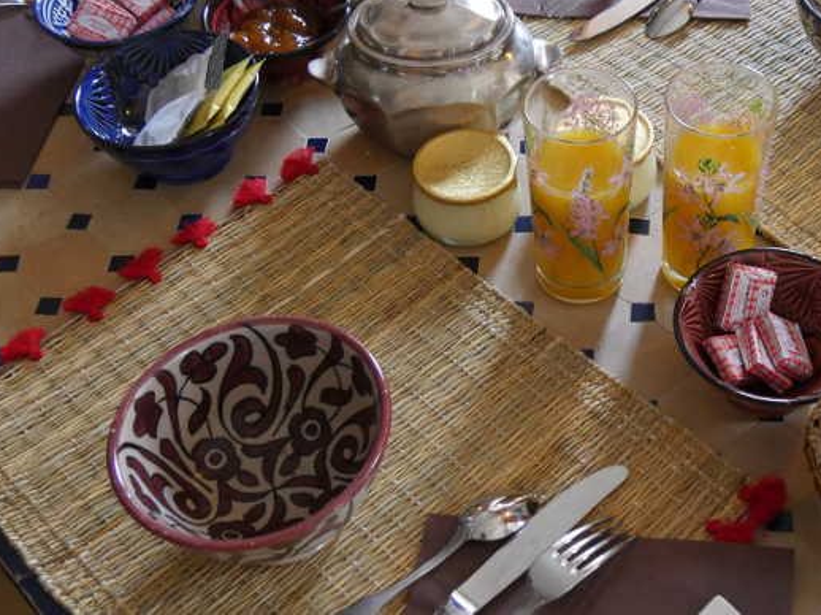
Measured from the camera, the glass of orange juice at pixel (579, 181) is 74.9 centimetres away.
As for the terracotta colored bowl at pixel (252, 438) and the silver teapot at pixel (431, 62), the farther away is the silver teapot.
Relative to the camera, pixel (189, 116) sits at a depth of 87.2 centimetres.
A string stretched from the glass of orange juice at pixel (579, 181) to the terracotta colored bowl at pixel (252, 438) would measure 22.1 centimetres.
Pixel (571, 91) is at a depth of 77.5 centimetres.
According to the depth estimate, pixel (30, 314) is 81.5 centimetres from the camera.
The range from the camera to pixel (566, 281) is 81.1 centimetres.
